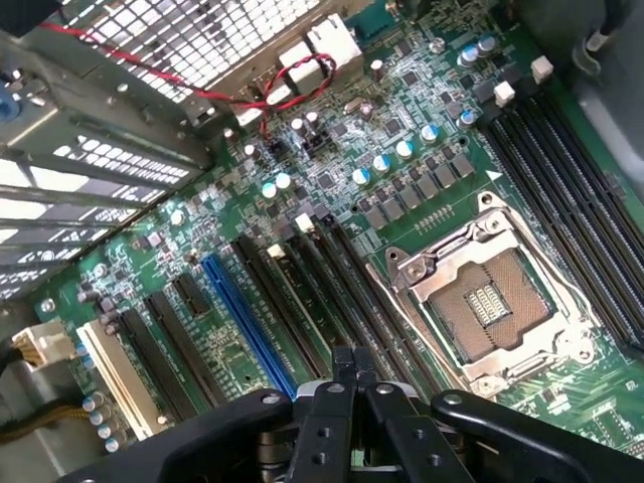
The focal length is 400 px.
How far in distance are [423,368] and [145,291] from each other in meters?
0.16

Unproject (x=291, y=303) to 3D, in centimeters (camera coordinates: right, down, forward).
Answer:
(-1.7, 3.2, 22.1)

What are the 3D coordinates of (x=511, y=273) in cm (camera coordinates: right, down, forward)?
(9.8, 1.4, 20.3)

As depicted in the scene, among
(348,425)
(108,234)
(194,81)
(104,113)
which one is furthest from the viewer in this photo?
(108,234)

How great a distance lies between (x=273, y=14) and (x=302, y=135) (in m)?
0.06

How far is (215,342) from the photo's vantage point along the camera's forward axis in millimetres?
228

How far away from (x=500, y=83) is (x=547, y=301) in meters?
0.12

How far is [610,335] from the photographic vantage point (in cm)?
19.9

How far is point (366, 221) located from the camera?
215 mm

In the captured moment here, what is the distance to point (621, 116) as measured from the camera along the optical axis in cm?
18.5

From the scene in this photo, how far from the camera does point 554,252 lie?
7.97 inches

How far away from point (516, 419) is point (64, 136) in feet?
0.51

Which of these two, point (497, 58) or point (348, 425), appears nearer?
point (348, 425)

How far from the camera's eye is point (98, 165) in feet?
0.51

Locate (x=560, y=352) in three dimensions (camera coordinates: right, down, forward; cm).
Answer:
(12.2, 5.4, 20.0)

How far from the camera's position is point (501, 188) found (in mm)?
205

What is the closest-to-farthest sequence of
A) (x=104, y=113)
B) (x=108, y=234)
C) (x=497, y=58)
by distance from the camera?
1. (x=104, y=113)
2. (x=497, y=58)
3. (x=108, y=234)

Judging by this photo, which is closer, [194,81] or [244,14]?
[244,14]

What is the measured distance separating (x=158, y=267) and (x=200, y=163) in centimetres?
6.7

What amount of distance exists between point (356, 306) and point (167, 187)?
121 millimetres

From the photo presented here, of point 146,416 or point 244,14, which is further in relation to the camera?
point 146,416

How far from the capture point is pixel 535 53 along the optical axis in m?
0.20

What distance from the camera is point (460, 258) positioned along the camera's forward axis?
0.20 meters
